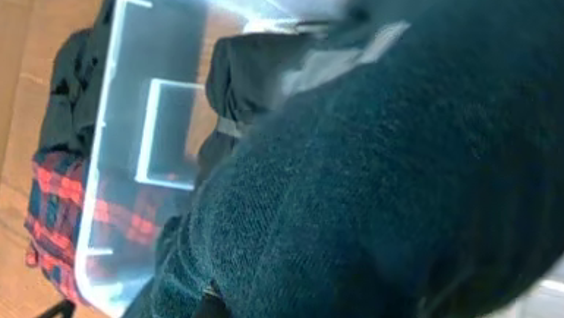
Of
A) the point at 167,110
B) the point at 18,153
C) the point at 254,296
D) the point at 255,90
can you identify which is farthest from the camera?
the point at 18,153

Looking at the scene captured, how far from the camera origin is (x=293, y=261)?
0.077 meters

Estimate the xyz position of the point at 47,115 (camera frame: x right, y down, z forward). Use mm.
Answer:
(-320, -60, 641)

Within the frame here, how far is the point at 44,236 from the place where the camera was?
61.5 cm

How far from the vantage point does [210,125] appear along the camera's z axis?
1.454 feet

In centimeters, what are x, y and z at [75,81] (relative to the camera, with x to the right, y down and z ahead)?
(-25.8, -9.7, 58.7)

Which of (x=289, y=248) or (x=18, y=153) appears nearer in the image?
(x=289, y=248)

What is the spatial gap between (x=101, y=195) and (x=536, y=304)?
1.048ft

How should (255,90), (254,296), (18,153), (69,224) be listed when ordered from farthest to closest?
1. (18,153)
2. (69,224)
3. (255,90)
4. (254,296)

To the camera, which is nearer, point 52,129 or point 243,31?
point 243,31

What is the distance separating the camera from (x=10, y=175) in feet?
2.757

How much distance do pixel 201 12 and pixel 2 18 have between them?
59.5 centimetres

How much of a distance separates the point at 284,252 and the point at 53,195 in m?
0.594

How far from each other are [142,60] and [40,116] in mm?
479

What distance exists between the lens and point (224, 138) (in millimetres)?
404

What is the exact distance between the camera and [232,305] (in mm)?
78

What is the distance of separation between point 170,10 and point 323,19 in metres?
0.131

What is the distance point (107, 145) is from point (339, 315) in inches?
13.62

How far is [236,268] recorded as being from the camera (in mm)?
81

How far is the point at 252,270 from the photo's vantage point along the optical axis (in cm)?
7.9

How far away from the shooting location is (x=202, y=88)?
1.425ft

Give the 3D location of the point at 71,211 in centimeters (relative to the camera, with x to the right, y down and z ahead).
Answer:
(-25.7, 6.4, 57.8)

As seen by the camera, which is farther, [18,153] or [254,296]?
[18,153]
